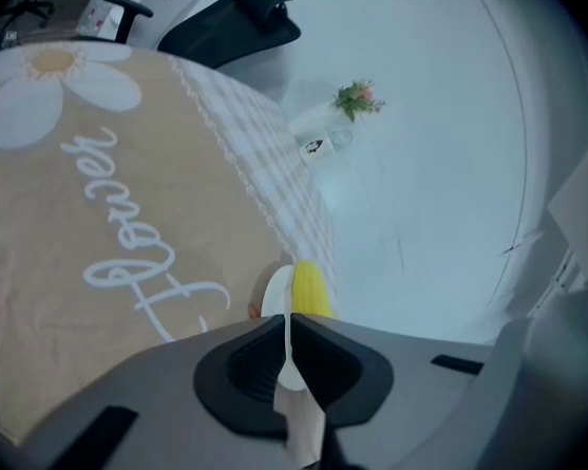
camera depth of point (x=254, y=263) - 17 cm
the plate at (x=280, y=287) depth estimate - 19 cm
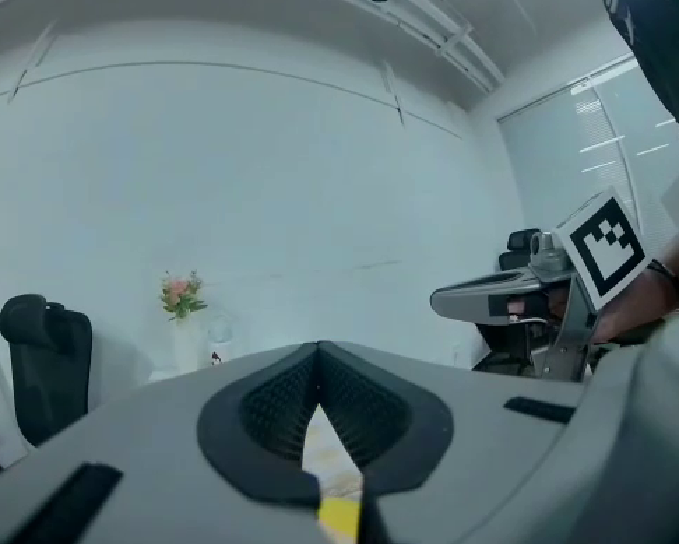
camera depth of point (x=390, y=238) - 115 cm
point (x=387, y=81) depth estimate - 121 cm
